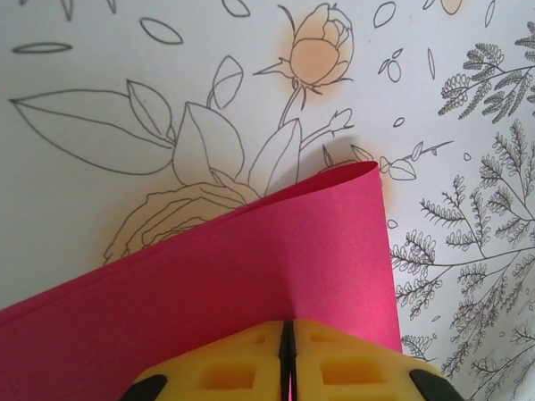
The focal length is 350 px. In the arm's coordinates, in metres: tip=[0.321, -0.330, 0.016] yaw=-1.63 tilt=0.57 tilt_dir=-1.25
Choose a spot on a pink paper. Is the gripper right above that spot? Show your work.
Pink paper: pixel (302, 253)
Going straight down, the gripper lands at: (286, 332)
Offset right in the image: about 0.003 m
Offset up in the image: about 0.025 m
Image right, in the arm's axes = (cos(yaw), sin(yaw)) = (cos(-1.63), sin(-1.63)) = (-0.059, -0.998)
Image up, in the arm's axes = (-sin(yaw), cos(yaw)) = (0.998, -0.059)
Move = offset right * image right + offset up * image up = 0.003 * (-0.059, -0.998) + 0.025 * (0.998, -0.059) = (0.025, -0.004) m
Goal = tip + move = (0.321, -0.330) + (0.025, -0.004) = (0.346, -0.334) m
Distance to move = sqrt(0.025^2 + (-0.004)^2) = 0.025 m
Lined up (within 0.02 m)? 0.025 >= 0.02, so no
